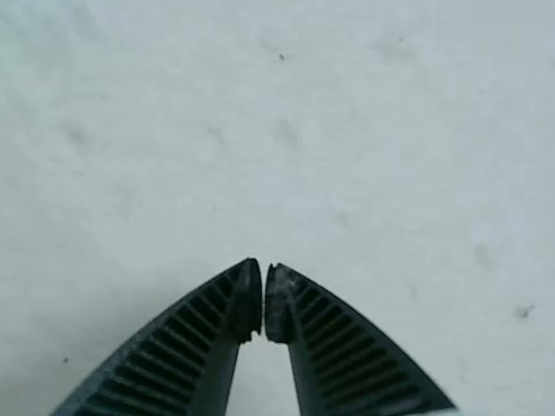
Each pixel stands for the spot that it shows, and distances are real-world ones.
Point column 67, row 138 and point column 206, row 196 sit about 0.046 m from each other.
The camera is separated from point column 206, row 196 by 0.163 m.
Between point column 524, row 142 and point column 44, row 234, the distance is 0.165 m.
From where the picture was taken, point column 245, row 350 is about 0.150 m away.
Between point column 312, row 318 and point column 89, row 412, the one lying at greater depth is point column 312, row 318.
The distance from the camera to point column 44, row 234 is 0.154 m.
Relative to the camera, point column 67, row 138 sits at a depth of 0.161 m.
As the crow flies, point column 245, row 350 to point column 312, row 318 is 0.048 m.
